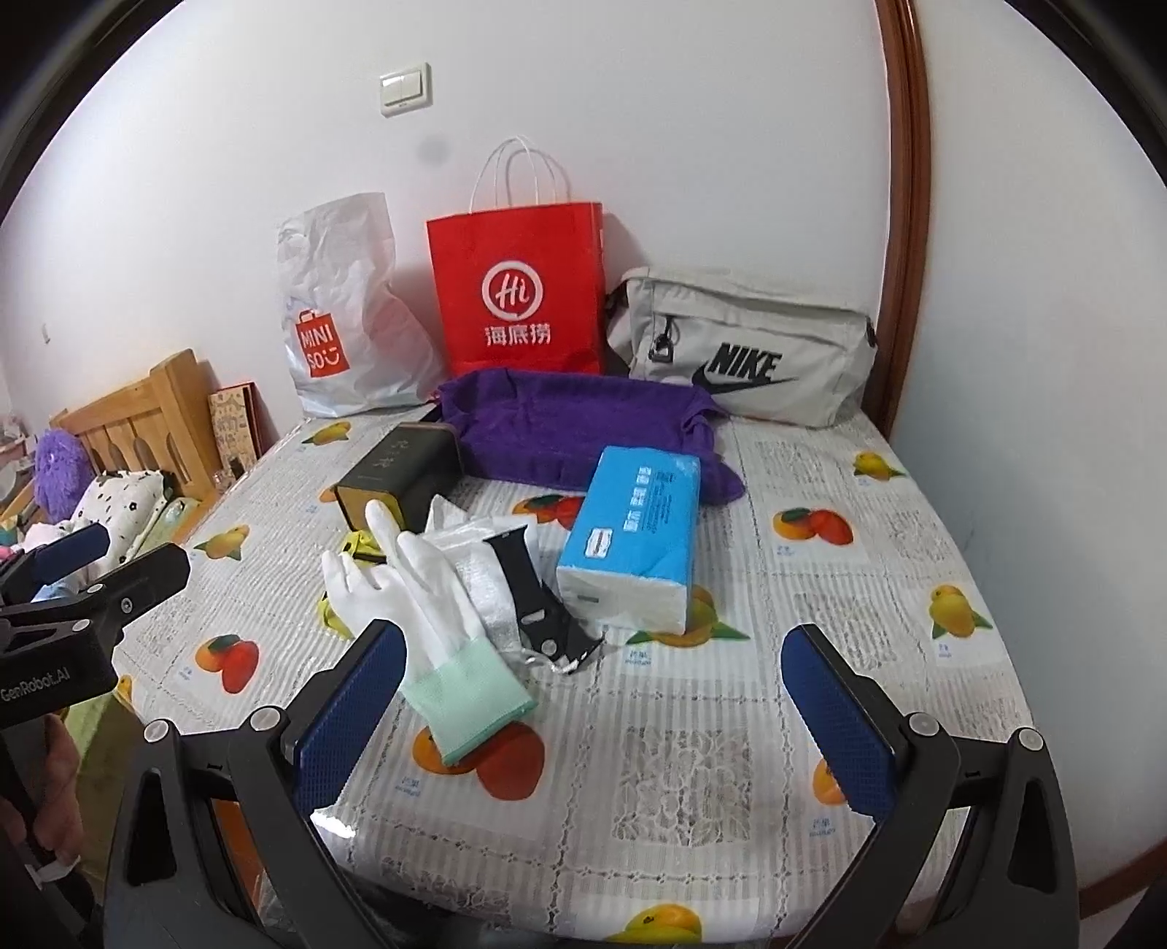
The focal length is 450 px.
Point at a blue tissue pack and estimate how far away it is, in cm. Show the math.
Location: (626, 565)
Endpoints: (571, 530), (693, 545)
Size in the image = √((693 - 571)² + (545 - 530)²) = 123 px
True size ≈ 8.7 cm
Distance from the camera = focal length × true size / size in the image = 450 × 8.7 / 123 = 31.8 cm
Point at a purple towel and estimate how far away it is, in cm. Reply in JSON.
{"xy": [524, 426], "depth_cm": 55.2}
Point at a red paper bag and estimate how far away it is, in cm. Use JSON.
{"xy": [516, 274], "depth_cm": 54.9}
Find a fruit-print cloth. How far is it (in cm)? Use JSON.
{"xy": [675, 782], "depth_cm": 21.7}
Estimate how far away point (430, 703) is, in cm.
24.6
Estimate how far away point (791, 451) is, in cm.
50.6
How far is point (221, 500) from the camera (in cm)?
45.7
